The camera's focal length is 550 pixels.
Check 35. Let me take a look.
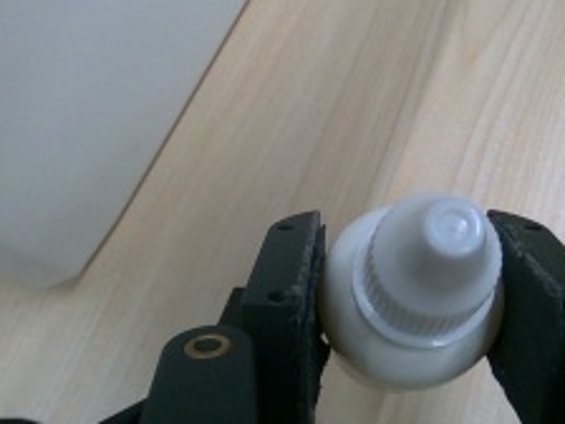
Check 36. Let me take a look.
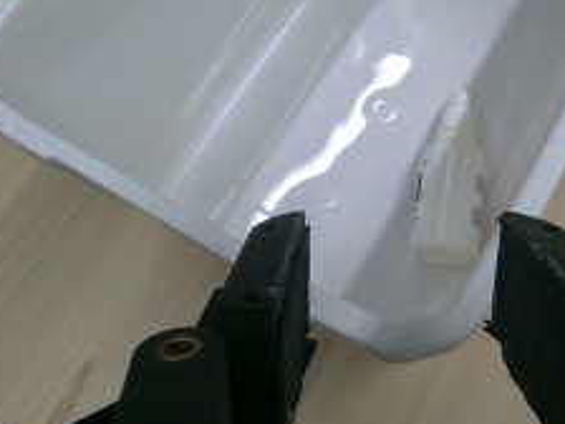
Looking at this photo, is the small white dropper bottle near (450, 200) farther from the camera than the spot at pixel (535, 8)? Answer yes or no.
No.
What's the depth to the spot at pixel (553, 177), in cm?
13.3 cm.
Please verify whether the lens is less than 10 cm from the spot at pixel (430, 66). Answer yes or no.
No.
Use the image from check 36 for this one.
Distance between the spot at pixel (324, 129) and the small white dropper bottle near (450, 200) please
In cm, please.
8.3 cm.
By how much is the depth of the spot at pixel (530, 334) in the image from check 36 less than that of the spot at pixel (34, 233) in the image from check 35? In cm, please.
5.6 cm.
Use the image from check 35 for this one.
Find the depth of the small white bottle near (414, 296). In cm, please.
7.7 cm.
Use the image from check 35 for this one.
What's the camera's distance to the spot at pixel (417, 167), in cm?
17.3 cm.
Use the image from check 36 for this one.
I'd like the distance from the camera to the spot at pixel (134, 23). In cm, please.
24.1 cm.
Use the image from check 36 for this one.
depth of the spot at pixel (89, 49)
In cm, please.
22.7 cm.
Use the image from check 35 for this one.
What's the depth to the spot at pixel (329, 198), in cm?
17.2 cm.
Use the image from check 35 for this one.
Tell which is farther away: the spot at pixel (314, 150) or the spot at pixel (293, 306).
The spot at pixel (314, 150).
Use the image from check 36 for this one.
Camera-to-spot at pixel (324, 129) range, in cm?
29.6 cm.
